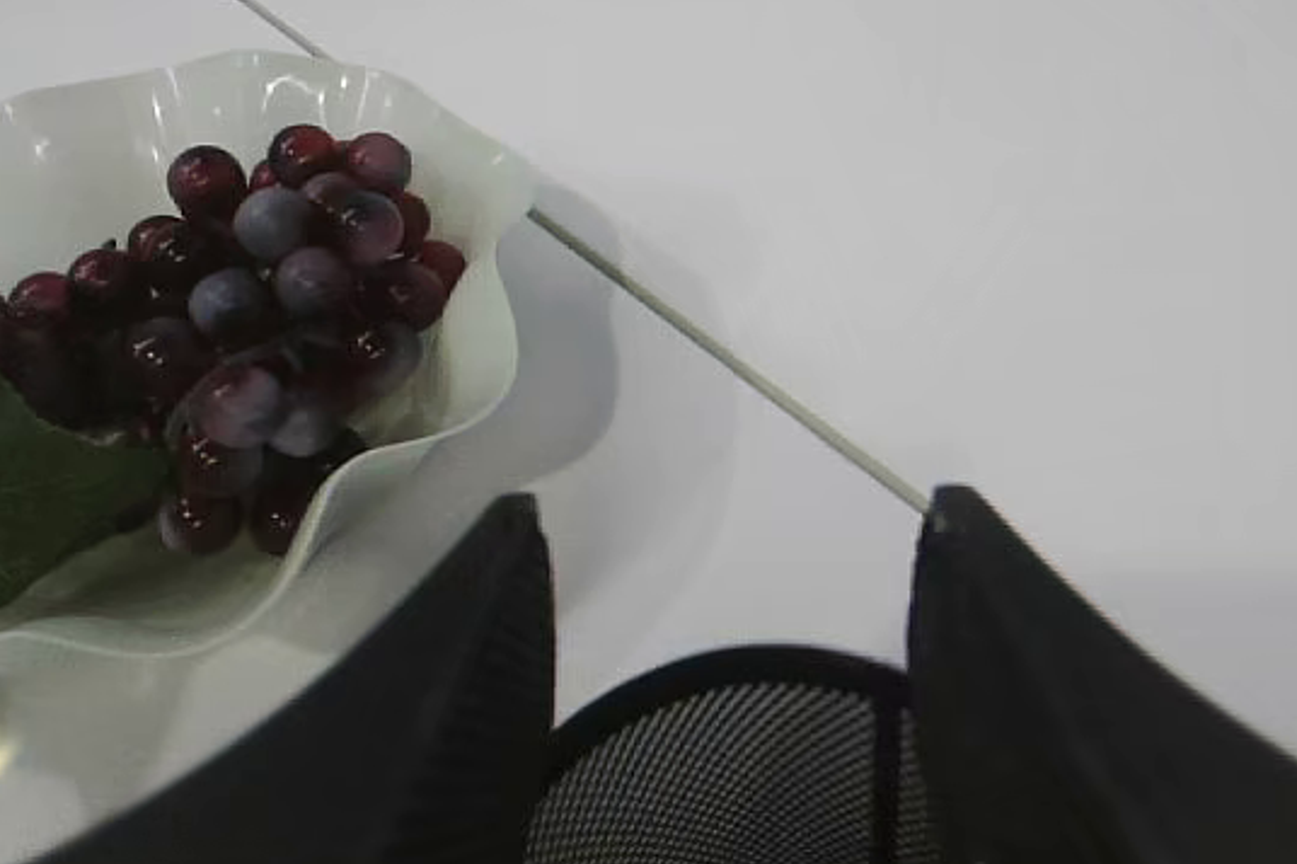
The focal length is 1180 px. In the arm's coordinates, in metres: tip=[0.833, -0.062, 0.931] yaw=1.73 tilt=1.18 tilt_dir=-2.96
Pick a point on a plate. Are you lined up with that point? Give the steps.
Plate: at (473, 332)
Where the gripper would land, going straight down: (752, 814)
Offset right in the image ≈ -0.069 m
Offset up in the image ≈ 0.135 m
Image right, in the arm's axes = (cos(yaw), sin(yaw)) = (cos(1.73), sin(1.73)) = (-0.159, 0.987)
Image up, in the arm's axes = (-sin(yaw), cos(yaw)) = (-0.987, -0.159)
Move = offset right × image right + offset up × image up = -0.069 × (-0.159, 0.987) + 0.135 × (-0.987, -0.159) = (-0.122, -0.090) m
New position = tip + move = (0.833, -0.062) + (-0.122, -0.090) = (0.711, -0.152) m
Length of the move = √((-0.122)² + (-0.090)²) = 0.152 m
Lined up (within 0.02 m)? 0.152 ≥ 0.02, so no
